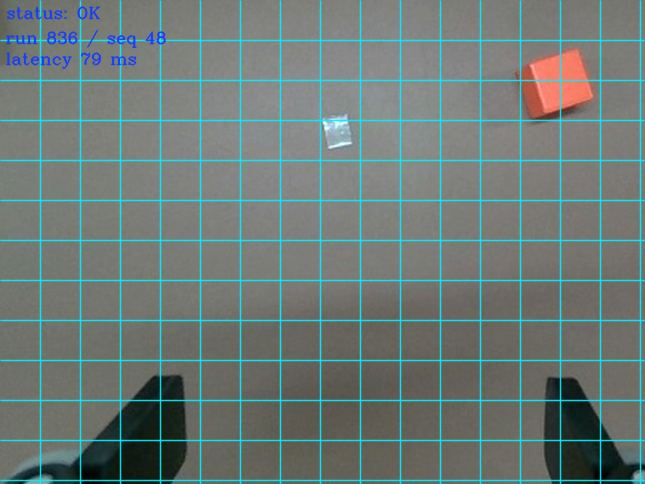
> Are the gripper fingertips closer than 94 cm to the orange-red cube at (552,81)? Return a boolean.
true
